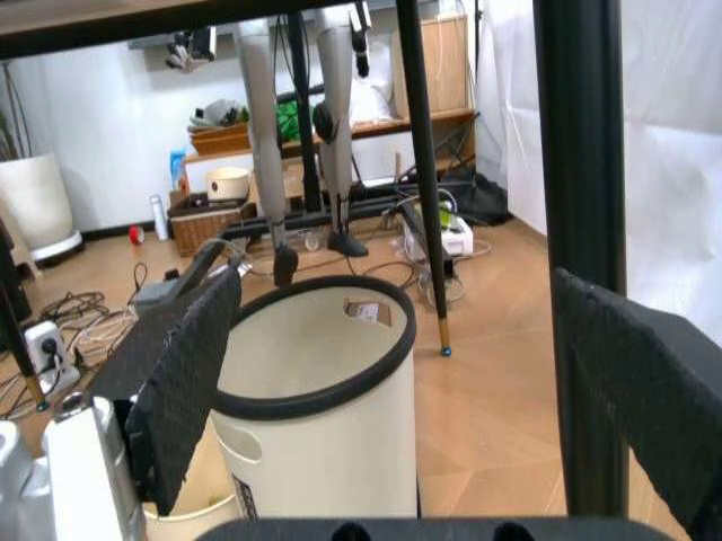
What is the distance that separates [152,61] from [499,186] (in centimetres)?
220.5

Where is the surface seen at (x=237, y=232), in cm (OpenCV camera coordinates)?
(-61.7, -14.9, 183.9)

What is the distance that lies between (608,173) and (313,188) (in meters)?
1.688

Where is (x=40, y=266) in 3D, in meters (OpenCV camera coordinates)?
(-1.969, -0.024, 2.206)

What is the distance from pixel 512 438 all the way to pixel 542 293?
0.581 metres

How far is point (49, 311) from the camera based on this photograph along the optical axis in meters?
1.668

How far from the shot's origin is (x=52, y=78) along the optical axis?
2273 mm

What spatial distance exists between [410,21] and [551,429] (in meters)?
0.762

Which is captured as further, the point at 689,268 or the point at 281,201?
the point at 281,201

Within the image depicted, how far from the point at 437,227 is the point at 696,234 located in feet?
1.931

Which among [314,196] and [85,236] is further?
[85,236]

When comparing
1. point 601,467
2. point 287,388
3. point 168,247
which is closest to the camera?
point 601,467

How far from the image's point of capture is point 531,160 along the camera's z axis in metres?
1.503

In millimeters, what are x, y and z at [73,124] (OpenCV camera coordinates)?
(-1875, -726, 2352)

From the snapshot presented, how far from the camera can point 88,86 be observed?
229.9cm

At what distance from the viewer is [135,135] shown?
2.394m

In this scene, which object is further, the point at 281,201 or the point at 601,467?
the point at 281,201

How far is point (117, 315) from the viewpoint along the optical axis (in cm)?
154.4

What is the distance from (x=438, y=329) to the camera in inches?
45.87

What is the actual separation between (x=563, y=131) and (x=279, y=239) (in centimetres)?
100.1

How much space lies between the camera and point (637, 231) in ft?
3.260

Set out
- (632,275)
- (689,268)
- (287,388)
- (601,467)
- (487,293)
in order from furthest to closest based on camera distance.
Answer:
(487,293) → (632,275) → (689,268) → (287,388) → (601,467)

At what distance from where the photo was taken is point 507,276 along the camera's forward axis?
1384 mm
